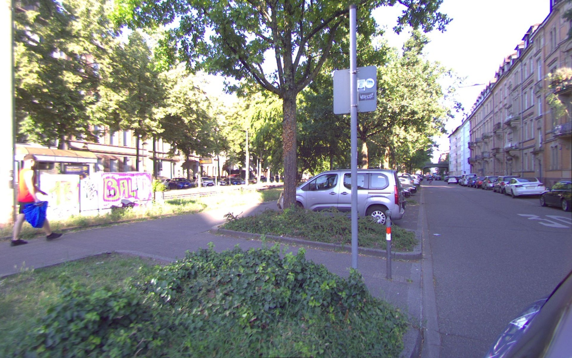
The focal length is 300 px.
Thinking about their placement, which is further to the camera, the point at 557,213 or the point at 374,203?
the point at 557,213

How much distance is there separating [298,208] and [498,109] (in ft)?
184

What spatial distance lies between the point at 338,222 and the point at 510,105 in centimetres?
4877

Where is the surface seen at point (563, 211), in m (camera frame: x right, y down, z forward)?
(12.64, 1.53, 13.29)

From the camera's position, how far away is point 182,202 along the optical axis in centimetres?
1222

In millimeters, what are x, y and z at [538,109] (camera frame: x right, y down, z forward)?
(28003, -6924, 32257)

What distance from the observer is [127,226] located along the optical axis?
8209mm

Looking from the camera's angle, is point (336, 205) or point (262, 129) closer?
point (336, 205)

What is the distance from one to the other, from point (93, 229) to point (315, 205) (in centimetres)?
650

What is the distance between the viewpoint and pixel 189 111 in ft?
94.0

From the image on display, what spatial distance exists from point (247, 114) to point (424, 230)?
70.8 feet

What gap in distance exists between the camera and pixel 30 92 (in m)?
16.4

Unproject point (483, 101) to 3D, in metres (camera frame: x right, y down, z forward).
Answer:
(41.36, -14.61, 60.77)

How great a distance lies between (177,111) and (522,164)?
42934 mm

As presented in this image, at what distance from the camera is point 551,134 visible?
97.4ft

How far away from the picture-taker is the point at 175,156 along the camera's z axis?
51.0 m

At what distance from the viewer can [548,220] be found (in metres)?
10.5

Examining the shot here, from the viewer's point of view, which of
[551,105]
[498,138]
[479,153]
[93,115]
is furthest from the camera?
[479,153]

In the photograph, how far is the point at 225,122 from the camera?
152 feet

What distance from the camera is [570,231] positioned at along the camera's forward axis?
27.0 feet

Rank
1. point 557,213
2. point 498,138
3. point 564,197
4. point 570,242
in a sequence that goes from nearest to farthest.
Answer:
point 570,242 → point 557,213 → point 564,197 → point 498,138

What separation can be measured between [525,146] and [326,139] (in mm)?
30388

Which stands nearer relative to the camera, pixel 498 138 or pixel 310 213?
pixel 310 213
